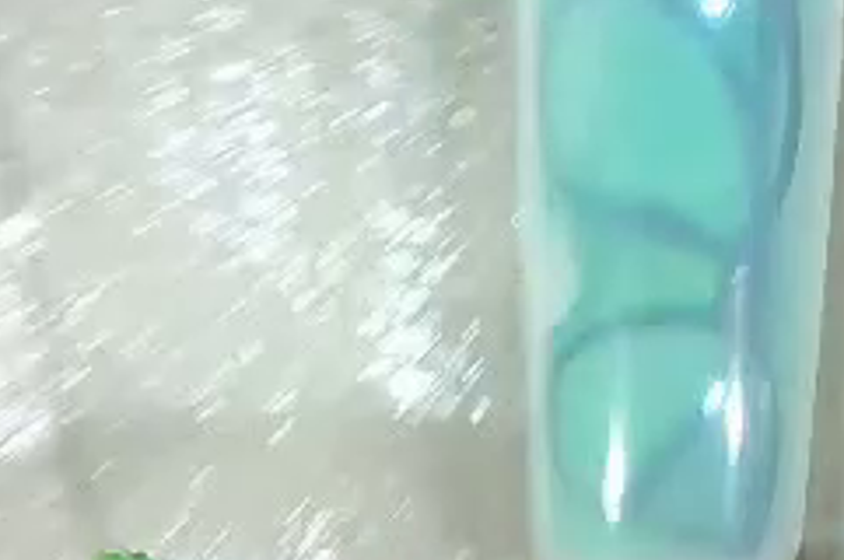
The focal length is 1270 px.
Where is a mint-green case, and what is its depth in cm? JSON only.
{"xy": [674, 243], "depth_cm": 23.7}
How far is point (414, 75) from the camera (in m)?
0.245
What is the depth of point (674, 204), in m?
0.234
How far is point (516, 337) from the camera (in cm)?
26.9
